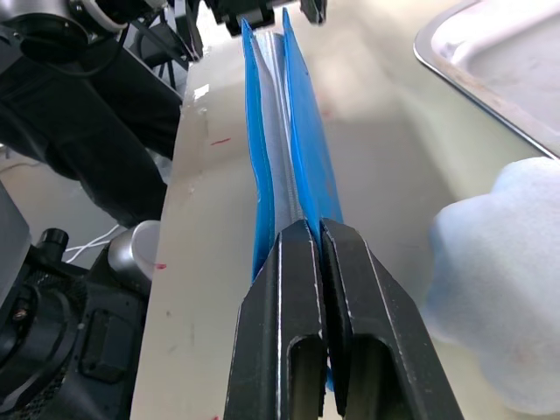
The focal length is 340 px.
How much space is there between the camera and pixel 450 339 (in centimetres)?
12.5

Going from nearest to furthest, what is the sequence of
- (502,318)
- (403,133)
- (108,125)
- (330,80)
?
(502,318), (403,133), (330,80), (108,125)

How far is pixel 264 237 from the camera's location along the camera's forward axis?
0.100m

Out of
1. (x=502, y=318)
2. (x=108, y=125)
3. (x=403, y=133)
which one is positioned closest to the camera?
(x=502, y=318)

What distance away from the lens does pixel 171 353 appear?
0.568 ft

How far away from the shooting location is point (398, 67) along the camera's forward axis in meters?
0.247

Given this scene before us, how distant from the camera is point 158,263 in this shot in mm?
215

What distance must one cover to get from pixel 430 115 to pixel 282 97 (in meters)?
0.113

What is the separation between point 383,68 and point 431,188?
0.121 m

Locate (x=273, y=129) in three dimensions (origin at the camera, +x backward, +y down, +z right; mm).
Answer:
(-126, -28, -2)

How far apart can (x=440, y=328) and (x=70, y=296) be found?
1.039ft

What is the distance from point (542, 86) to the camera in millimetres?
187

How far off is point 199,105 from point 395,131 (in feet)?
0.617

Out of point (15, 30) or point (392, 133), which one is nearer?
point (392, 133)

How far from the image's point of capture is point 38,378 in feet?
0.844

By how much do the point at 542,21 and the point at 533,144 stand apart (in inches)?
4.39

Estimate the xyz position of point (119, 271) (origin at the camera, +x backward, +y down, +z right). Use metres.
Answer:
(-0.391, 0.075, -0.182)

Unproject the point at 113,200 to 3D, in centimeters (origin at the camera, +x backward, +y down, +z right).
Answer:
(-90.9, -1.3, -44.0)

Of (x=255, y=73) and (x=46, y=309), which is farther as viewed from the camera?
(x=46, y=309)

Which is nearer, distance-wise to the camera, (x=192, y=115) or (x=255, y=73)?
(x=255, y=73)

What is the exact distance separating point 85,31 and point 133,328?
0.276 meters

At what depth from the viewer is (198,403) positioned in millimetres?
153

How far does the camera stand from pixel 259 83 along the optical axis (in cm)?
14.3
